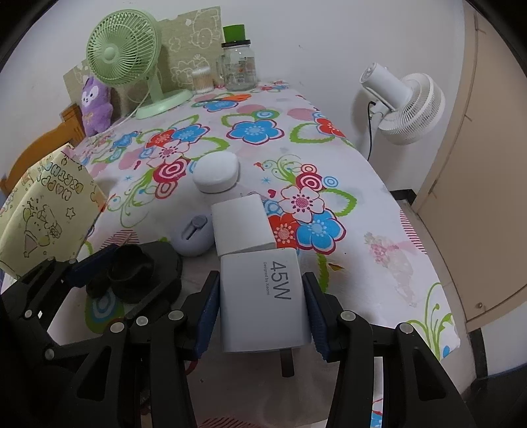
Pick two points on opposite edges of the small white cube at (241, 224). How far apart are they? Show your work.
True size ≈ 3.7 cm
Endpoints: (213, 229), (268, 220)
Size in the image = sqrt((268 - 213)^2 + (229 - 220)^2) = 56 px
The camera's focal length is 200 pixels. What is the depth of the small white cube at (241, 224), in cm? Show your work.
Depth = focal length * true size / size in the image = 200 * 3.7 / 56 = 13.2 cm
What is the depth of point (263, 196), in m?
0.184
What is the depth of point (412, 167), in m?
0.876
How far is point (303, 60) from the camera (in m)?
0.474
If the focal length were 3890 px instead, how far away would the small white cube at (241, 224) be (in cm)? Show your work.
Depth = focal length * true size / size in the image = 3890 * 3.7 / 56 = 257.0 cm
